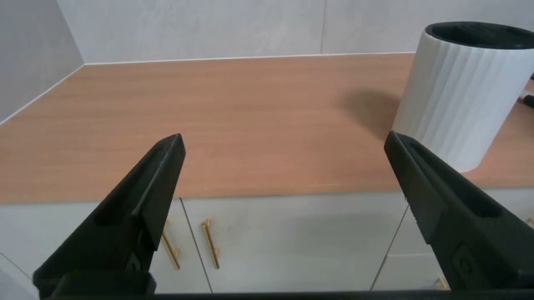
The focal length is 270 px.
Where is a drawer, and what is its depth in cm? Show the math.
Pixel: (299, 242)
Endpoints: (198, 247), (390, 241)
Span in the image = √((390 − 198)² + (247 − 241)²) = 192 px
Physical span ≈ 36.0 cm
Depth = focal length × physical span / span in the image = 270 × 36.0 / 192 = 50.6 cm
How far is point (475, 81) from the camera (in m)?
0.317
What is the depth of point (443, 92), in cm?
34.5
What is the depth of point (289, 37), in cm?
80.1
